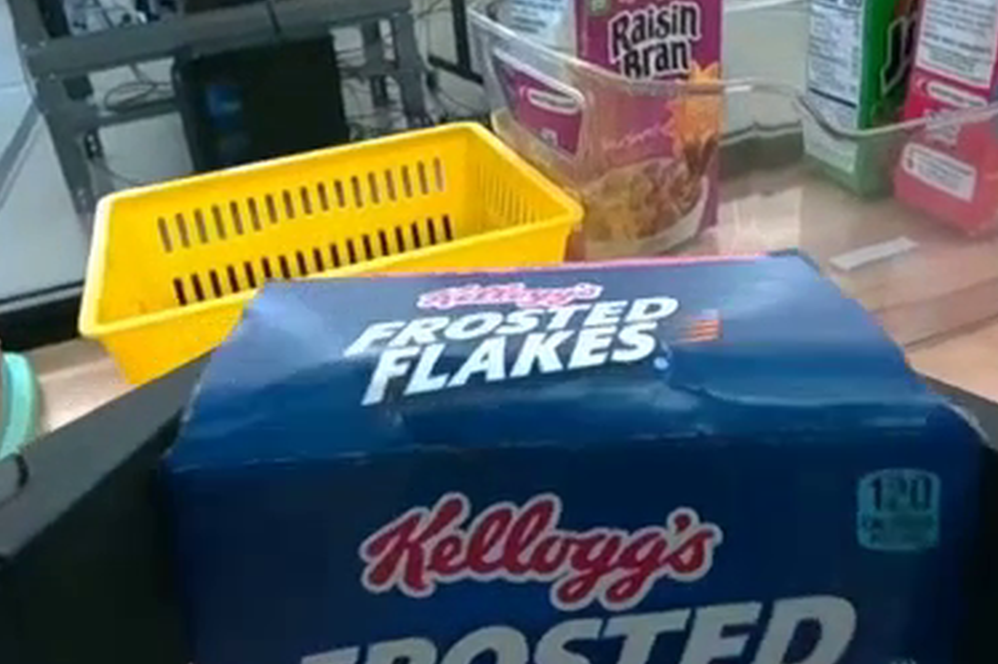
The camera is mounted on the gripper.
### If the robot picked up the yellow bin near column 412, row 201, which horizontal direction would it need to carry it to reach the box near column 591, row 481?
right

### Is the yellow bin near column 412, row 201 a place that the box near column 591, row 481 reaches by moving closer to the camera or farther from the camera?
farther

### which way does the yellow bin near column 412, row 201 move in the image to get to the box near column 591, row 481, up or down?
down

